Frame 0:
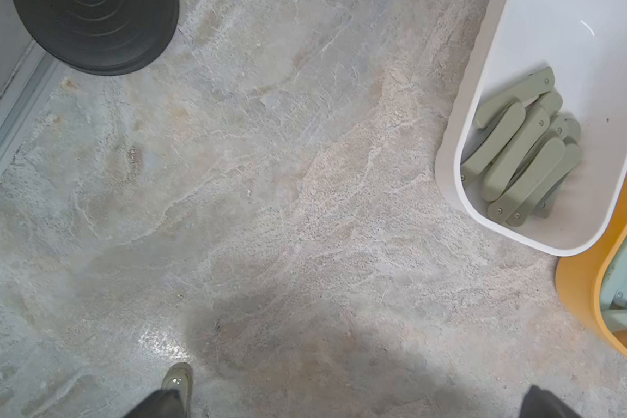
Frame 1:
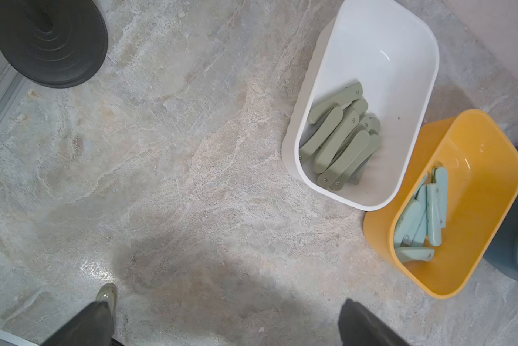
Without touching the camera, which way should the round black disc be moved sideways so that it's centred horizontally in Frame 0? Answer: right
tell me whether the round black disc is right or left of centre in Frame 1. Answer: left
